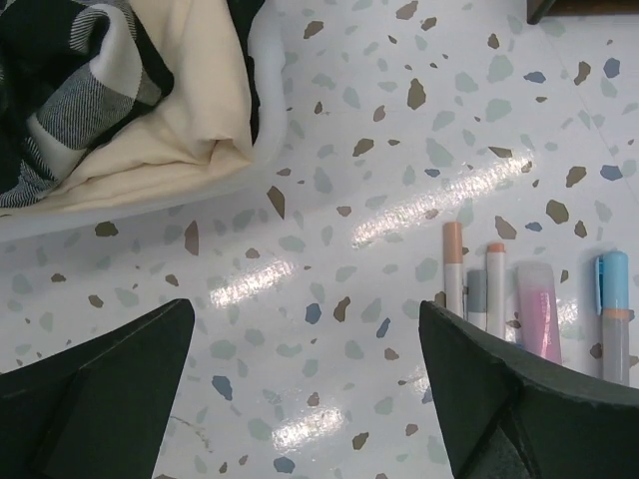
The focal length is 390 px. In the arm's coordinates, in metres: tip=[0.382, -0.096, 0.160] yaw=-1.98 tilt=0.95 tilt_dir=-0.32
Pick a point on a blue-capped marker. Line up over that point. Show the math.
Blue-capped marker: pixel (611, 264)
Spot straight below the gripper: (335, 295)
Offset right in the image ~ 0.194 m
Offset up in the image ~ 0.023 m
Image right, in the arm's axes = (cos(yaw), sin(yaw)) = (cos(-1.98), sin(-1.98)) = (-0.398, -0.917)
Image up, in the arm's axes = (-sin(yaw), cos(yaw)) = (0.917, -0.398)
Move = offset right * image right + offset up * image up = 0.194 * (-0.398, -0.917) + 0.023 * (0.917, -0.398) = (-0.056, -0.187) m
Target = tip + move = (0.382, -0.096) + (-0.056, -0.187) = (0.326, -0.283) m
Length of the move = sqrt((-0.056)**2 + (-0.187)**2) = 0.195 m
Lined up before moving (within 0.02 m)? 0.195 >= 0.02, so no
